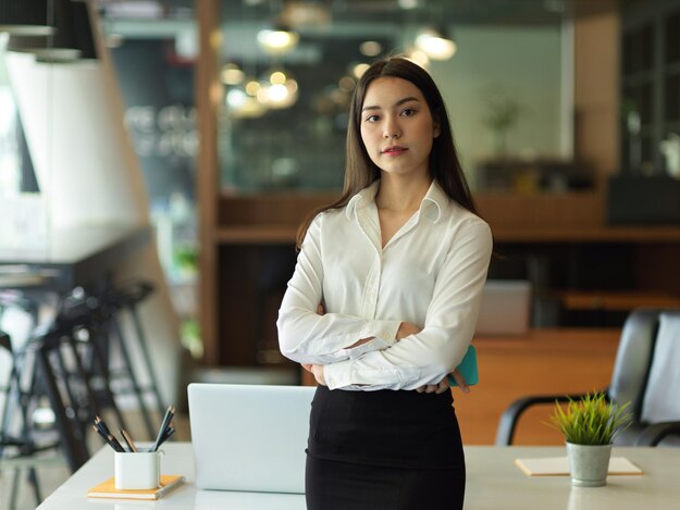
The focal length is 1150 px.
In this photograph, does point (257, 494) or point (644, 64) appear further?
point (644, 64)

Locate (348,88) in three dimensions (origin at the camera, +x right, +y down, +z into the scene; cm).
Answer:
(8, -153, 1057)

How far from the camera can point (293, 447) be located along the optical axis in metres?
2.26

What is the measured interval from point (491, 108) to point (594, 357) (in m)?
6.79

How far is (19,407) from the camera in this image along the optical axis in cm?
499

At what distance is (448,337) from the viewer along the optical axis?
6.72 feet

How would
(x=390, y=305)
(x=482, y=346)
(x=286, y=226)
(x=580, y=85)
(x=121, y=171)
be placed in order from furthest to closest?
(x=580, y=85)
(x=286, y=226)
(x=121, y=171)
(x=482, y=346)
(x=390, y=305)

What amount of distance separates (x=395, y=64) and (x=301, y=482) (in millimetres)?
836

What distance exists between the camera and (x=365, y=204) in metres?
2.22

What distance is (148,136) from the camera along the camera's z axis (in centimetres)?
1356

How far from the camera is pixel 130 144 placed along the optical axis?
24.9ft

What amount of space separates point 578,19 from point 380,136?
948 centimetres

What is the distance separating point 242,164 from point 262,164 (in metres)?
0.24

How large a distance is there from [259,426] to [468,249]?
546 mm

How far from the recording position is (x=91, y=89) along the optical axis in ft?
23.3

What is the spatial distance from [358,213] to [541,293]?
5.37 metres

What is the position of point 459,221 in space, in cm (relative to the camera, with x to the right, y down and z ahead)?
(22, -6, 214)

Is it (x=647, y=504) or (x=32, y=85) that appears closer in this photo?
(x=647, y=504)

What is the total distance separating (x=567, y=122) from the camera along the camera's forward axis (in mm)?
11265

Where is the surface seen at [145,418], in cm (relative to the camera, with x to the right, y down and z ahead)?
(-102, 86, 606)

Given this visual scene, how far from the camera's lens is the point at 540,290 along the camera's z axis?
24.2 ft

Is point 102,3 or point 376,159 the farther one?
point 102,3

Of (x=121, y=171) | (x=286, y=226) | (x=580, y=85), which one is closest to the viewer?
(x=121, y=171)
